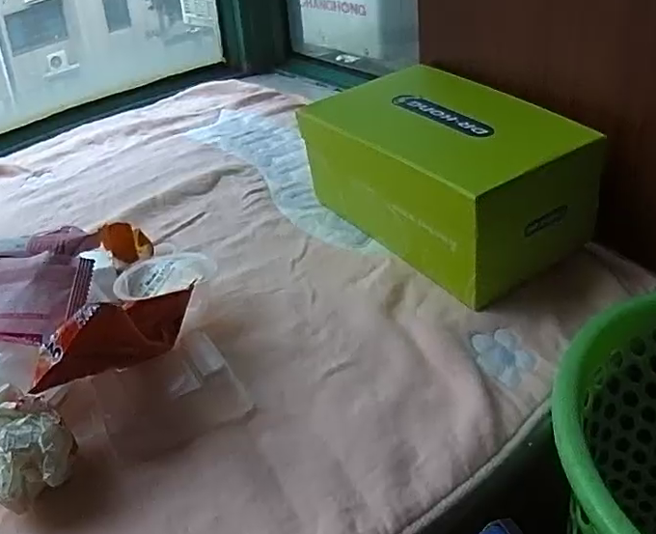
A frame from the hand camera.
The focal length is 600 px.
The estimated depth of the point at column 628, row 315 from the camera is 34.1 cm.
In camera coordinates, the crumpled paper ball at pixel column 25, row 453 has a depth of 24.9 cm.
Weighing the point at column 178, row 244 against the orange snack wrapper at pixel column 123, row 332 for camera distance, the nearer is the orange snack wrapper at pixel column 123, row 332.
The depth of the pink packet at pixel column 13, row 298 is 32.5 cm.
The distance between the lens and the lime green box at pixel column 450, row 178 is 35.9 cm.
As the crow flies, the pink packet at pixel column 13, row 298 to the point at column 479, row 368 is 28.5 cm.
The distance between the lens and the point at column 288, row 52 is 95.7 cm.
